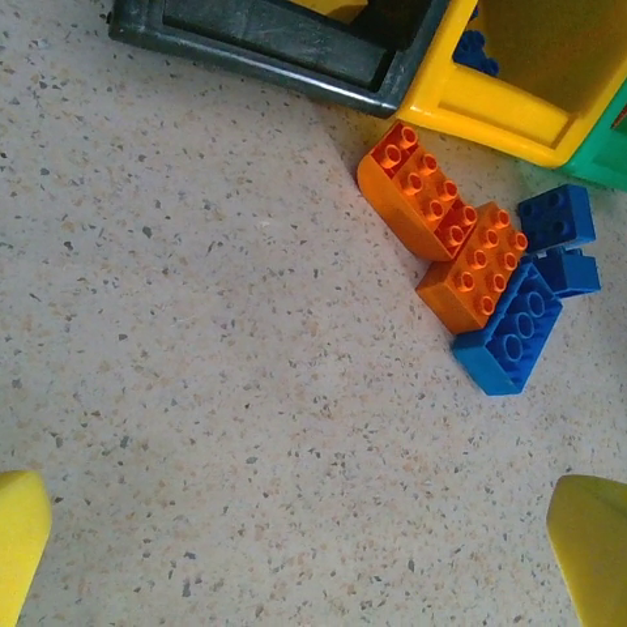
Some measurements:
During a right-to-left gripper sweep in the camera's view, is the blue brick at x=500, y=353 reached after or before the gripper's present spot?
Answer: Before.
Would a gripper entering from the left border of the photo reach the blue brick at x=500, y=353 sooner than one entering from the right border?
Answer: No.
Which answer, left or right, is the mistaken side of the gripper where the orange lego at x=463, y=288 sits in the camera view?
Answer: Left.
